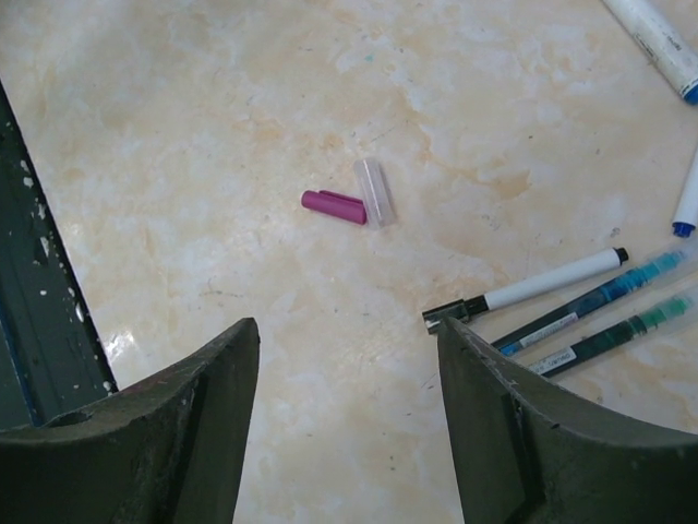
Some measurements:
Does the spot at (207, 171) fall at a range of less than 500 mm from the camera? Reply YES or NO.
YES
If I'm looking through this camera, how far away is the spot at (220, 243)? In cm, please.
about 31.0 cm
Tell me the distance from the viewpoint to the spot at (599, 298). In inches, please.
about 8.8 in
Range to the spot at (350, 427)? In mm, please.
about 260 mm
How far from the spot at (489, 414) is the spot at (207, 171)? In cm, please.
about 27.8 cm
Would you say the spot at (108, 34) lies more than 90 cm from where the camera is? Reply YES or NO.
NO
